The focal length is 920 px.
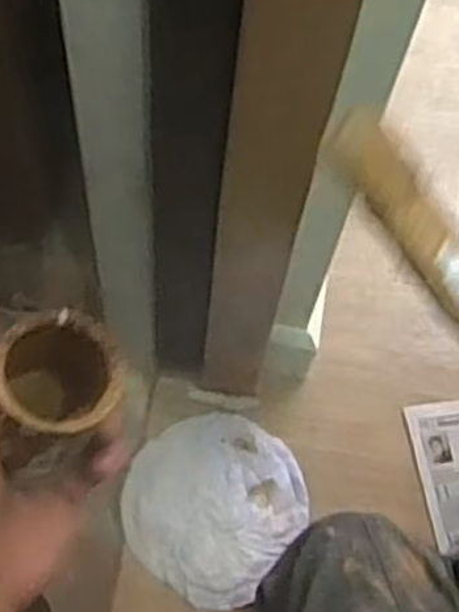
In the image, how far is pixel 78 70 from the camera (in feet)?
1.860

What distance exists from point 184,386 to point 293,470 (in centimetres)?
14.6

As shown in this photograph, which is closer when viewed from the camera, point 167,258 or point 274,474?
point 167,258

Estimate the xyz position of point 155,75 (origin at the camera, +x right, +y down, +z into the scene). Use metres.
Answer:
(-0.044, -0.138, 0.550)

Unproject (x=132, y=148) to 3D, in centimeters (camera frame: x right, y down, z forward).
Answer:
(-6.8, -10.9, 63.4)

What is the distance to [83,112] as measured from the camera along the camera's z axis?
611 mm

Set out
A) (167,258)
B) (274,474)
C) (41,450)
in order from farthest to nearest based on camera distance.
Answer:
(274,474), (167,258), (41,450)

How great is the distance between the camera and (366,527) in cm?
83.1

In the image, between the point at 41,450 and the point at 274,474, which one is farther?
the point at 274,474

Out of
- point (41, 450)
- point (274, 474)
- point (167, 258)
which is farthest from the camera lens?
point (274, 474)

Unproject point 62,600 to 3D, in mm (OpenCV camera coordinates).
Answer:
(-169, 297, 917)

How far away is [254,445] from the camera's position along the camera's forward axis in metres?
0.964

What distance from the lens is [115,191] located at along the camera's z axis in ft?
2.270

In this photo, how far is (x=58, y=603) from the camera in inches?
36.01

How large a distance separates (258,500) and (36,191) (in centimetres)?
38.8

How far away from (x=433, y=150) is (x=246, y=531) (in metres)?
0.519

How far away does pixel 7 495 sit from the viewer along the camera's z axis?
43.0cm

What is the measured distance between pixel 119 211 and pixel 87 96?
0.445 feet

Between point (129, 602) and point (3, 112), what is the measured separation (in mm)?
486

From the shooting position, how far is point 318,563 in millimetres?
810

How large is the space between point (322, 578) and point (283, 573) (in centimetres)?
6.1

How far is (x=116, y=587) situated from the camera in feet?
2.989
